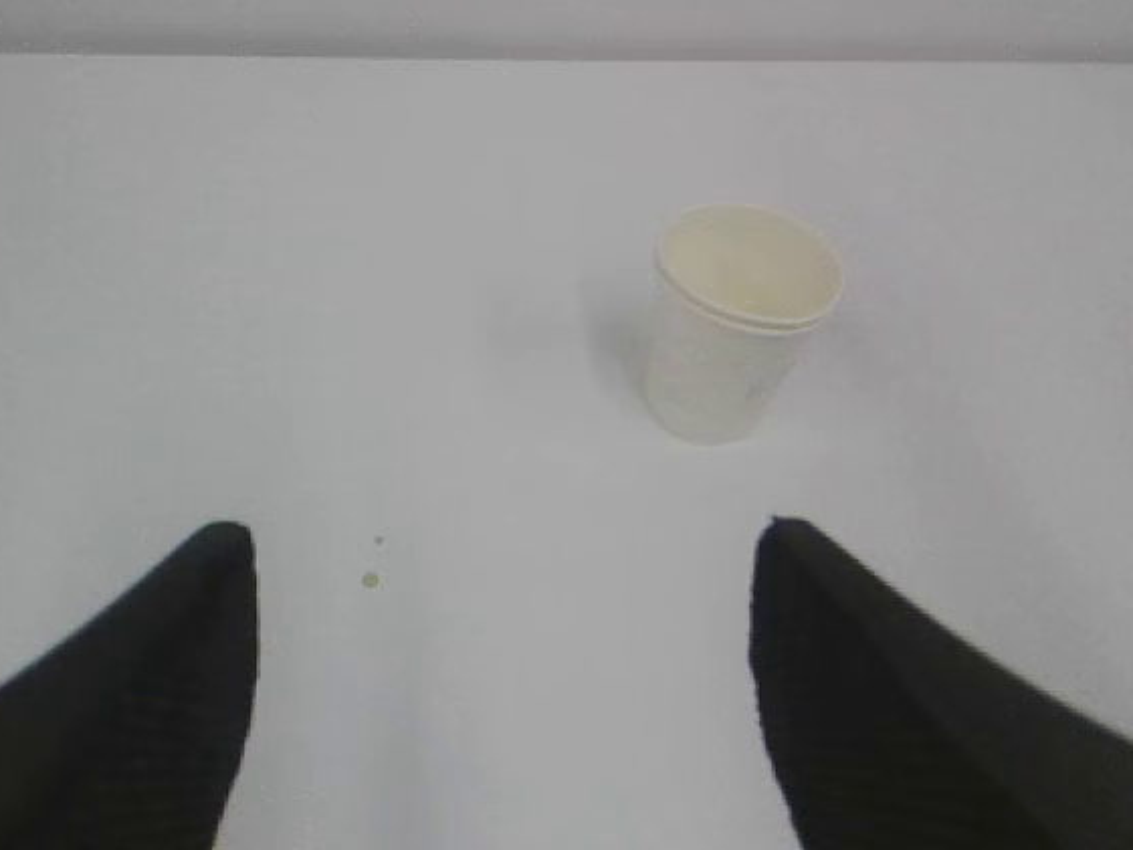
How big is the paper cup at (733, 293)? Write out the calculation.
True size ~ 10.2 cm
Endpoints: (655, 413), (784, 216)
Size in pixels = sqrt((784 - 655)**2 + (413 - 216)**2) = 235 px
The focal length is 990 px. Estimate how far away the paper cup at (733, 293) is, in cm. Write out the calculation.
Distance = focal length * true size / size in pixels = 990 * 10.2 / 235 = 43.0 cm
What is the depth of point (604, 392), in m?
0.459
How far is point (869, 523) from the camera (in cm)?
41.7
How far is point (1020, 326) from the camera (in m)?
0.503
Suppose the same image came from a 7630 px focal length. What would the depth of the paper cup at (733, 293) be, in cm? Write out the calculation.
Distance = focal length * true size / size in pixels = 7630 * 10.2 / 235 = 331.2 cm
